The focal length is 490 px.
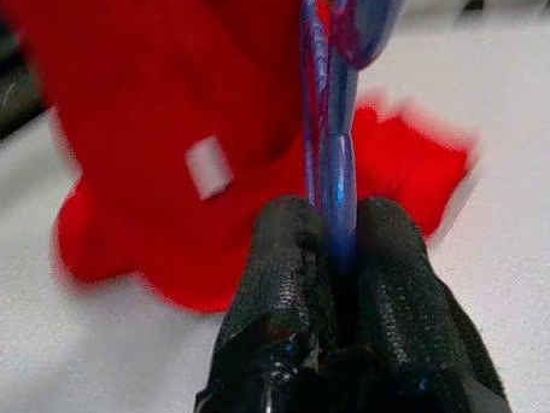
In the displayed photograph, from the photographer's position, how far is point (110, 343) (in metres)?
0.31

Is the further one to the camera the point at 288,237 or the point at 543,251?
the point at 543,251

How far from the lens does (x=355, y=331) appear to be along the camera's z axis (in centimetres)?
6.9

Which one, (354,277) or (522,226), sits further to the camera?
(522,226)

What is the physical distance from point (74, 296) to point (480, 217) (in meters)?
0.29

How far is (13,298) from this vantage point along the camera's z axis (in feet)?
1.23

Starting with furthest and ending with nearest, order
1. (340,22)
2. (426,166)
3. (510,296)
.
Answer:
(426,166)
(510,296)
(340,22)

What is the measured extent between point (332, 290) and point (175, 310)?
25.6 centimetres

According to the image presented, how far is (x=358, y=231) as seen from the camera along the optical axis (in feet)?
0.26

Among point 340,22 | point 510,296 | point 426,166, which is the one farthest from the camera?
point 426,166

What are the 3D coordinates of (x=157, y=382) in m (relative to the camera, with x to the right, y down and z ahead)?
(-0.065, 0.097, 0.279)

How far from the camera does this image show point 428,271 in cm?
7.1

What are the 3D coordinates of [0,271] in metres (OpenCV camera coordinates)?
(-0.222, 0.052, 0.407)

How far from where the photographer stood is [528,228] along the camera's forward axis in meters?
0.30

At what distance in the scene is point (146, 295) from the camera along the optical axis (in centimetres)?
33.5

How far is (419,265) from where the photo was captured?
0.07m

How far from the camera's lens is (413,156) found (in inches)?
14.08

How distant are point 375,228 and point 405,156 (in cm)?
29.4

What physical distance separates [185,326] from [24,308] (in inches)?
5.51

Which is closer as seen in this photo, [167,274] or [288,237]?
[288,237]

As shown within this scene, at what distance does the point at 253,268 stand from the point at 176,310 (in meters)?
0.26

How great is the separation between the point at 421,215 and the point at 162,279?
0.17m

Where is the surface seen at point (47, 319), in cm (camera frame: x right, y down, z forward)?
(-15.7, 7.8, 34.8)
